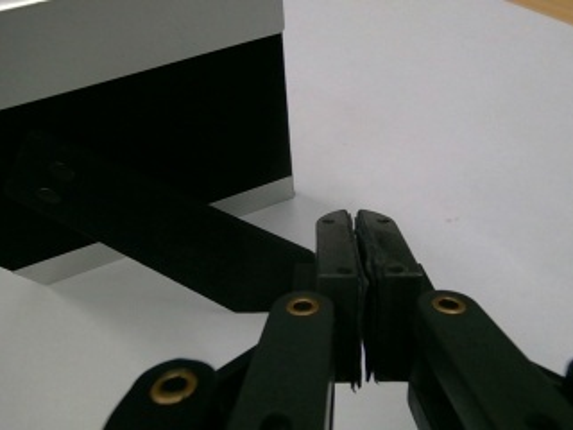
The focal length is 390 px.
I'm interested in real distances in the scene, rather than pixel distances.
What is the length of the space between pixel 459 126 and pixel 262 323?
19.9cm

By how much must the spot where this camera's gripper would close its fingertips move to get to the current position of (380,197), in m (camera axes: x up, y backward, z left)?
(0.018, -0.140, -0.043)

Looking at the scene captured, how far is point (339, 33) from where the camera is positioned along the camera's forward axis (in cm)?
35.7

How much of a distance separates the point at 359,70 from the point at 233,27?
0.675 feet

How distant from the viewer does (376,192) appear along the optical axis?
9.98 inches

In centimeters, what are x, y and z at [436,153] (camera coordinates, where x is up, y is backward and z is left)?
(4.4, -26.6, -10.6)

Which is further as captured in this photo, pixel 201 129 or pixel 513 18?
pixel 513 18

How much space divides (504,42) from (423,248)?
229 millimetres

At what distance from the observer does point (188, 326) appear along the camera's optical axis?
0.717ft

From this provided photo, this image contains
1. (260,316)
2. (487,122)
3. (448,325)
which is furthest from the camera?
(487,122)

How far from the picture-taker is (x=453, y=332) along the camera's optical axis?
0.06 meters

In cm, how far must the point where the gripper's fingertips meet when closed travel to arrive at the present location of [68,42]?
10.8

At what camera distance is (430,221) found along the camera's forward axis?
9.33 inches

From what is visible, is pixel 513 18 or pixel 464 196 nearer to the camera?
pixel 464 196

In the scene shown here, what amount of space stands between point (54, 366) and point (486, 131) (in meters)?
0.31

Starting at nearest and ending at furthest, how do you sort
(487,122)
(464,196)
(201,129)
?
(201,129) → (464,196) → (487,122)

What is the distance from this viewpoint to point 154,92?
154 mm

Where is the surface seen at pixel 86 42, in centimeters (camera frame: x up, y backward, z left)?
(5.6, -13.1, 6.4)

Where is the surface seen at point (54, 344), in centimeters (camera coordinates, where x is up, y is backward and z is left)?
(-7.1, -22.2, 12.5)

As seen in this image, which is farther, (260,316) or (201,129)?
(260,316)

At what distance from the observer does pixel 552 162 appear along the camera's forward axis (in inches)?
9.91

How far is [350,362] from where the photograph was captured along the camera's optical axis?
3.02 inches

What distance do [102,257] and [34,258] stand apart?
3.3 centimetres

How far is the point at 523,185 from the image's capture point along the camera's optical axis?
0.24 metres

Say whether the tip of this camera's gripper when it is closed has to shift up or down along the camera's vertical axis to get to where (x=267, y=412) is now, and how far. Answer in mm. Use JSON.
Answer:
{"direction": "down", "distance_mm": 18}

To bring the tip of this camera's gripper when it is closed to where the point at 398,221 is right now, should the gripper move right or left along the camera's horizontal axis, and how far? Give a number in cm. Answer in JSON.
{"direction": "right", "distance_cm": 5.2}

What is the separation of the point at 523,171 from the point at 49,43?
266 millimetres
